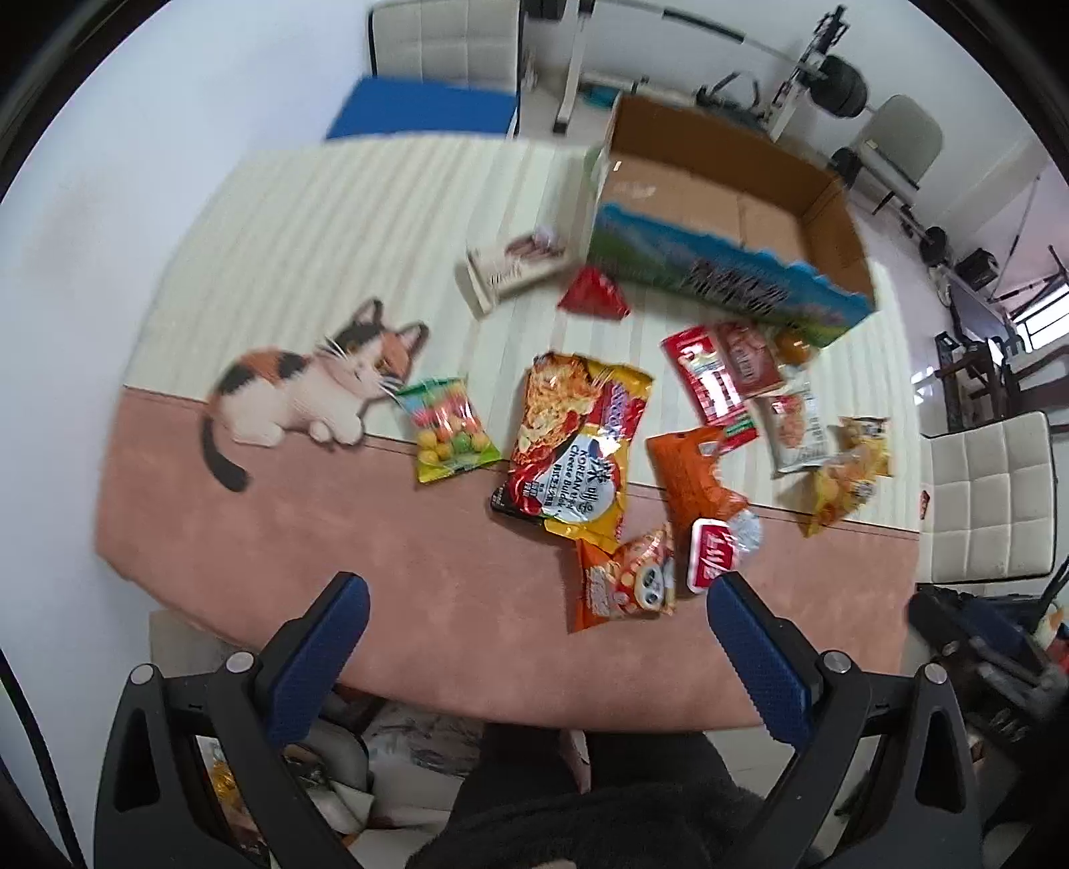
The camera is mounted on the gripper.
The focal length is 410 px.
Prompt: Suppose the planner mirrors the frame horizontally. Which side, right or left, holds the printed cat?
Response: right

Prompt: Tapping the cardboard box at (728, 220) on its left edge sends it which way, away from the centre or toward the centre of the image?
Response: away from the centre

